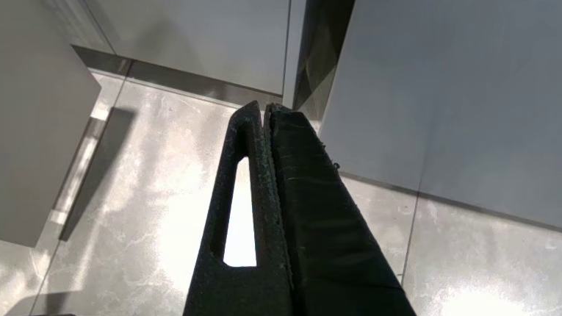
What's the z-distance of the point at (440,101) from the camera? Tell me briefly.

The distance between the lens and the point at (440,101) is 470 mm.

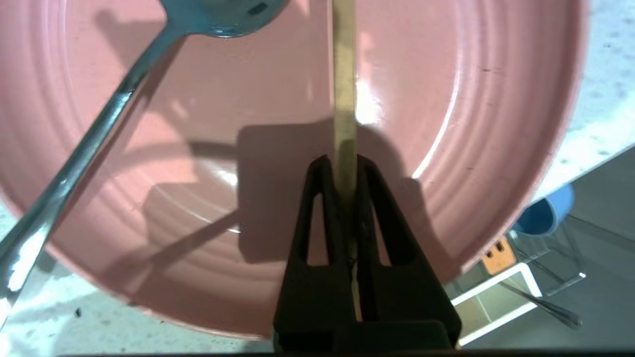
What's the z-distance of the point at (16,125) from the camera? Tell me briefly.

The distance between the lens and the point at (16,125) is 115 mm.

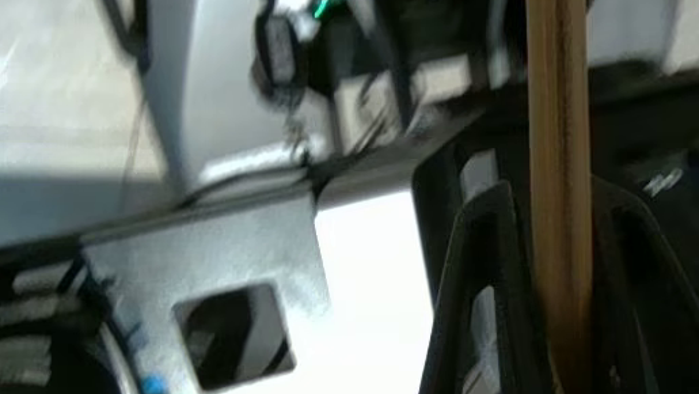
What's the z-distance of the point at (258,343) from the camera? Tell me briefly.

The distance between the lens and the point at (258,343) is 476 mm.

